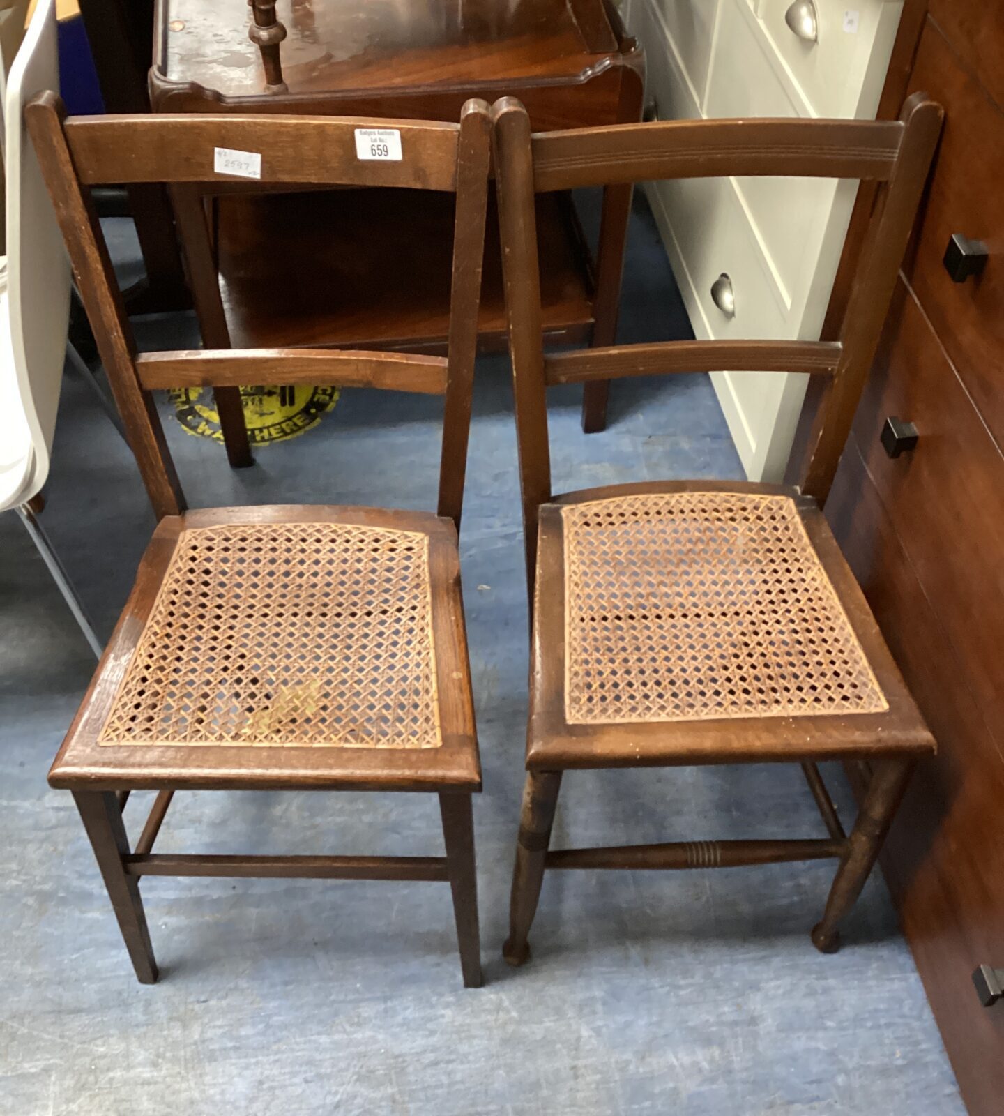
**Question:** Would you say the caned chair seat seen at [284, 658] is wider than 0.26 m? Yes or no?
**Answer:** Yes

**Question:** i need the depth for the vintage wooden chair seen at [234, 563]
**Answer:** 1.60 m

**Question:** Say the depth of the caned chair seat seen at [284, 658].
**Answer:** 1.51 m

